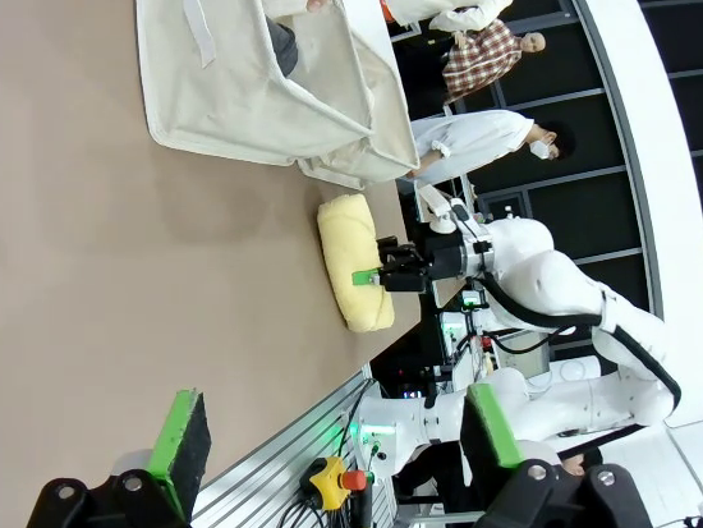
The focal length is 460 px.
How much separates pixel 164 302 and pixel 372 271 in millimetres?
377

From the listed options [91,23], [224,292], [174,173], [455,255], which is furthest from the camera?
[455,255]

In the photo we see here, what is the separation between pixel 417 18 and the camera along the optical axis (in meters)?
1.923

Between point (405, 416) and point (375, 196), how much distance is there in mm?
502

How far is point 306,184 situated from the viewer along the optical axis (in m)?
0.685

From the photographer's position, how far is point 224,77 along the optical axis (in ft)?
1.167

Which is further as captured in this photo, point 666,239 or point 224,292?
point 666,239

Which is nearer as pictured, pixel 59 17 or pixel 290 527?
pixel 59 17

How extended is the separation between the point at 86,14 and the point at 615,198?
4326mm

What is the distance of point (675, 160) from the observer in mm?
3248

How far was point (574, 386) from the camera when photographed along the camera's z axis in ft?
2.757

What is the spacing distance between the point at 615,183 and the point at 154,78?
13.999ft

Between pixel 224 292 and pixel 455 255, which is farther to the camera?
pixel 455 255

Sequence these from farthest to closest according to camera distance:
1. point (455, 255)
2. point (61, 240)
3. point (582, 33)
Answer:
point (582, 33), point (455, 255), point (61, 240)

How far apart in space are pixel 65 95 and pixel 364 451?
3.024 feet

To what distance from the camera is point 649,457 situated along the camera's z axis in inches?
128.64

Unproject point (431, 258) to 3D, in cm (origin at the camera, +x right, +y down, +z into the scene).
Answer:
(12.1, -0.8, 69.5)

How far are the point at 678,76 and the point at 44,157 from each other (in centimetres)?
456.2

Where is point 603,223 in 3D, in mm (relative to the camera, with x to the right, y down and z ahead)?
(2307, -377, 3801)

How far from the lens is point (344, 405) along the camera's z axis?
1002mm

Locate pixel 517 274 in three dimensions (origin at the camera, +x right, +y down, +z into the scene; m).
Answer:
(0.252, 0.015, 0.677)

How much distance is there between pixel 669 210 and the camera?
330.1 cm

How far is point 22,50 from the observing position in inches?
10.08
